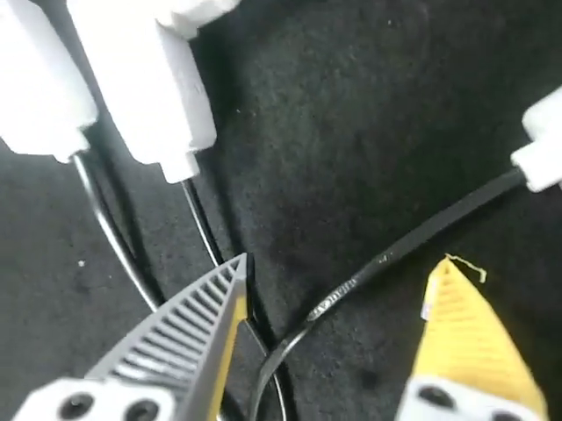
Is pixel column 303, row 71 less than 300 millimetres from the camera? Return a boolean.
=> true
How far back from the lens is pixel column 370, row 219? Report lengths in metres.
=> 0.122 metres
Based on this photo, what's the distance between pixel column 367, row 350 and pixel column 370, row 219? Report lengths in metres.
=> 0.042 metres
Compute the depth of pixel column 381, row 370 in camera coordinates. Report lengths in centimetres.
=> 12.7 centimetres
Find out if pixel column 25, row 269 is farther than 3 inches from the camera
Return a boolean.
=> true
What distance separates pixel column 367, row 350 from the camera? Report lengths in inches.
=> 5.0 inches
